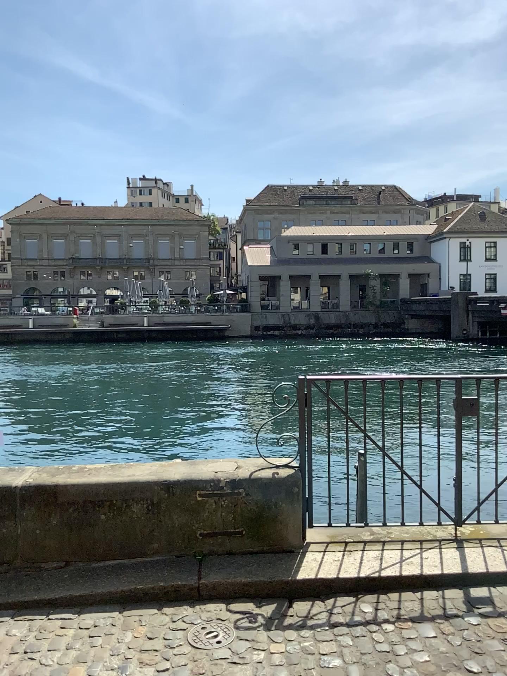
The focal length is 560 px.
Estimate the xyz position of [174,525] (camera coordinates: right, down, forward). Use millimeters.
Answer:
(-487, 1149, 3412)

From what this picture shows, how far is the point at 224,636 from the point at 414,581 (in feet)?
3.60

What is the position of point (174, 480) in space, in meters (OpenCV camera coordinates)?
(-0.49, 0.88, 3.42)

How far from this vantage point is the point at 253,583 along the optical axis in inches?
121

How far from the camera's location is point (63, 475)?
3402 mm

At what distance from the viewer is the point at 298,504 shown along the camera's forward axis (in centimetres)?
347

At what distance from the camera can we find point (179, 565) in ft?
10.8

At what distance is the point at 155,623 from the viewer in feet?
9.15

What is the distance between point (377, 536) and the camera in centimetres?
360

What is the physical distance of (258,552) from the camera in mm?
3406

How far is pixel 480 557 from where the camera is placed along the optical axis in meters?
3.22

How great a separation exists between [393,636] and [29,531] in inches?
84.1

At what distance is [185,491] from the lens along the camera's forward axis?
11.2ft

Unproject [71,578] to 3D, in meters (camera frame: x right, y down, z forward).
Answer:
(-1.04, 1.38, 3.20)
